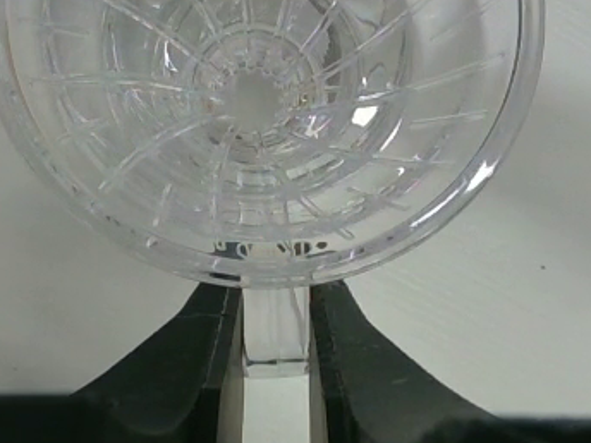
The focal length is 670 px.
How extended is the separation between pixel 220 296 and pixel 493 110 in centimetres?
6.2

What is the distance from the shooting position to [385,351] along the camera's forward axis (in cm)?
9.6

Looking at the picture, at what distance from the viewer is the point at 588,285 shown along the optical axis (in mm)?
358

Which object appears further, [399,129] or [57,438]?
[399,129]

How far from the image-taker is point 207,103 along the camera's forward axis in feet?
0.481

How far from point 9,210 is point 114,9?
21.8 cm

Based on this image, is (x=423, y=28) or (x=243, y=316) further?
(x=423, y=28)

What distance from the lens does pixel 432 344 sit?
348 millimetres

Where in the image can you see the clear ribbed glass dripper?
(260, 40)

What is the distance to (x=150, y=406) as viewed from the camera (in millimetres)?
74

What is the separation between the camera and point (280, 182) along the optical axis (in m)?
0.147

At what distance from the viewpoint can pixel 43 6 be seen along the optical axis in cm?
11.9

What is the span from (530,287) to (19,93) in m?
0.300

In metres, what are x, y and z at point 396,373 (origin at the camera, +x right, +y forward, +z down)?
(0.013, 0.087, 0.019)

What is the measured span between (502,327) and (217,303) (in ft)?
0.878

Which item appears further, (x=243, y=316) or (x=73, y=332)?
(x=73, y=332)

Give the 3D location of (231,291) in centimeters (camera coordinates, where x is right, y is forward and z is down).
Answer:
(-1.2, 12.3, 1.3)

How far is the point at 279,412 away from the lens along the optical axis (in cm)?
33.8
